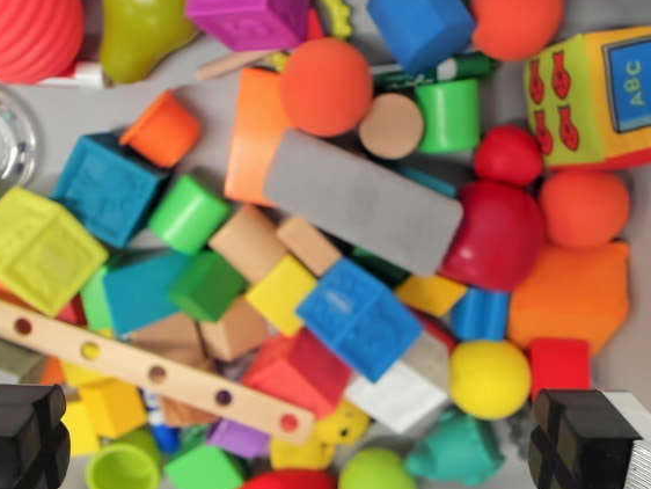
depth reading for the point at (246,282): 44.1 cm
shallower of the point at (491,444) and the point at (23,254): the point at (23,254)
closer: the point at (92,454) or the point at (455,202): the point at (455,202)
